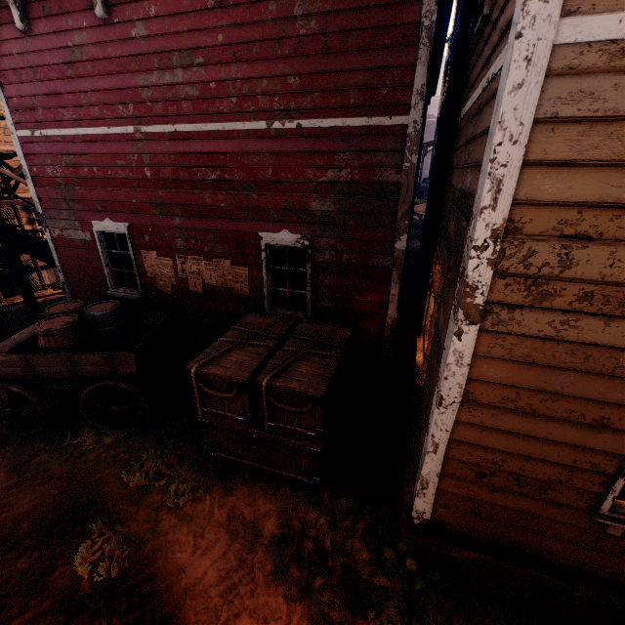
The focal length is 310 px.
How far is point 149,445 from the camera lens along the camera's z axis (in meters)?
5.43

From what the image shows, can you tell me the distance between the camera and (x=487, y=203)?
1.92m

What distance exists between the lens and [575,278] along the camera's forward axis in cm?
196

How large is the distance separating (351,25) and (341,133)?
1228 mm

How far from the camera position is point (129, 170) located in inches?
235

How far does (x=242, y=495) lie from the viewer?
4.62 metres

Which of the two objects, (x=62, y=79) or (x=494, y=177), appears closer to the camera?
(x=494, y=177)

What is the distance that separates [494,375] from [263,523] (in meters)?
3.69

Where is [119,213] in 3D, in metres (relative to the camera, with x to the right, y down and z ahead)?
(-3.98, -2.05, 6.45)

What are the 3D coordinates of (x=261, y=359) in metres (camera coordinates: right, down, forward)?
(-0.77, 0.71, 4.70)

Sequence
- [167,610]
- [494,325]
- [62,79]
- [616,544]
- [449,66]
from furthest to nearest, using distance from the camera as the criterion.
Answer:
[449,66] > [62,79] > [167,610] > [616,544] > [494,325]

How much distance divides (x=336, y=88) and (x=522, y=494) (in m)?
5.27

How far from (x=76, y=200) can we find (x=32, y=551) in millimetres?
6224

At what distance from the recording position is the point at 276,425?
453 centimetres

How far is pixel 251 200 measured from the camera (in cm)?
546

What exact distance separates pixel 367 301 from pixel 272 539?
376 cm

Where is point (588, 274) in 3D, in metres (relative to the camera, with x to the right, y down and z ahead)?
(1.70, -0.23, 1.93)

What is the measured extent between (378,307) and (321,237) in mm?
1568

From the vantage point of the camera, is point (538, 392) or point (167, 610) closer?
point (538, 392)

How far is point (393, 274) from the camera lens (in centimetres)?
521

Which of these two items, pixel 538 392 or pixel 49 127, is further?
pixel 49 127

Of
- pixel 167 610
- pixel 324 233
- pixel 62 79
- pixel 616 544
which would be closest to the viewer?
pixel 616 544

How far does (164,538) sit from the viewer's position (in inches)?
160
